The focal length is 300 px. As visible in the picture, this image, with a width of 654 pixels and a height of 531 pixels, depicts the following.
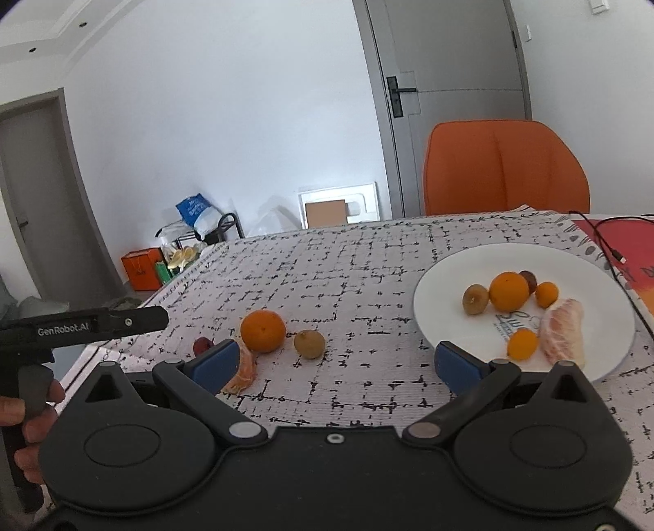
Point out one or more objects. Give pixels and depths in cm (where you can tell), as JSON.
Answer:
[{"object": "black cable", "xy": [603, 242]}, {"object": "orange chair", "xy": [507, 168], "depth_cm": 68.7}, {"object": "plate", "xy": [450, 270], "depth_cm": 29.7}, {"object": "brown fruit", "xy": [310, 344], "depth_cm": 26.4}, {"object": "grey door", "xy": [458, 61], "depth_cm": 126.6}, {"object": "larger orange", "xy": [509, 291], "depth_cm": 24.6}]

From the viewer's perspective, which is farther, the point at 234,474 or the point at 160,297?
the point at 160,297

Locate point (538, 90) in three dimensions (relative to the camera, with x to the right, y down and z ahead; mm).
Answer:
(1055, -929, 1118)

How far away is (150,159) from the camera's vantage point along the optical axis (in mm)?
1886

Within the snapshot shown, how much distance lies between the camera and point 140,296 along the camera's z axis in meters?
2.259

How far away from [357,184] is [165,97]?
4.905 ft

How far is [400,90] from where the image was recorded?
55.92 inches

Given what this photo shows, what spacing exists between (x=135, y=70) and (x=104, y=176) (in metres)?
0.985

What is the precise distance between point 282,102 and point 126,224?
1.769 meters

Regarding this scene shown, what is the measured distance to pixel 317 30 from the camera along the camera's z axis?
4.323 feet

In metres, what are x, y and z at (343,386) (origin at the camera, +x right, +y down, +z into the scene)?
(0.006, 0.094, 0.234)

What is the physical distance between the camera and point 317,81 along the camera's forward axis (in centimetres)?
147.8

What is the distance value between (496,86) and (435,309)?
5.451ft

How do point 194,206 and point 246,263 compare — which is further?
point 194,206

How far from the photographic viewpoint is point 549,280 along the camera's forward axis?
10.39 inches

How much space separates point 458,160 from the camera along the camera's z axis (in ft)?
2.206

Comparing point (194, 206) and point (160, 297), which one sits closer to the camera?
point (160, 297)

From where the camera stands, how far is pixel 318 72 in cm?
144.9
